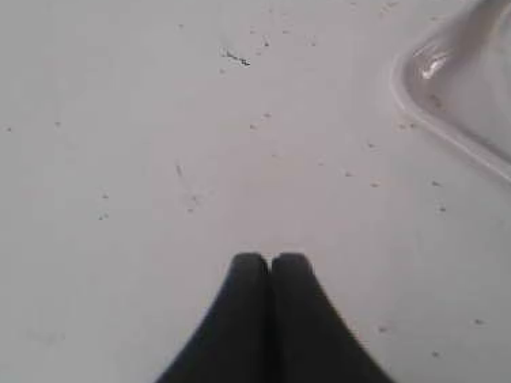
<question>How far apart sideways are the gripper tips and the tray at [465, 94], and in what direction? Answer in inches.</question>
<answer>3.5 in to the right.</answer>
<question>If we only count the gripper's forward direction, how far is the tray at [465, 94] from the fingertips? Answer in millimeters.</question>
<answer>Approx. 181 mm.</answer>
